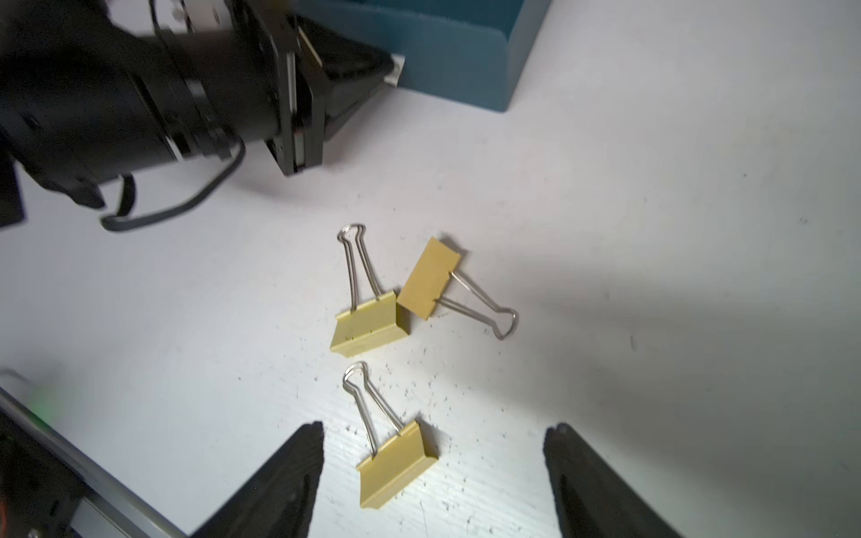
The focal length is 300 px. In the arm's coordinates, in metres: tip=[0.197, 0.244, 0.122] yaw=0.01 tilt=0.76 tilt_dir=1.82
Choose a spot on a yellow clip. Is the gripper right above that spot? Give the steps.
Yellow clip: pixel (396, 464)
Going straight down, the gripper lands at: (470, 395)
Offset right in the image ≈ -0.046 m
Offset up in the image ≈ -0.039 m
Image right, in the arm's axes = (cos(yaw), sin(yaw)) = (cos(0.01), sin(0.01)) = (1.000, 0.010)
Image up, in the arm's axes = (-sin(yaw), cos(yaw)) = (-0.010, 1.000)
Move = offset right × image right + offset up × image up = -0.046 × (1.000, 0.010) + (-0.039) × (-0.010, 1.000) = (-0.046, -0.039) m
Goal = tip + move = (0.197, 0.244) + (-0.046, -0.039) = (0.151, 0.205) m
Distance to move = √((-0.046)² + (-0.039)²) = 0.060 m
Lined up (within 0.02 m)? 0.060 ≥ 0.02, so no
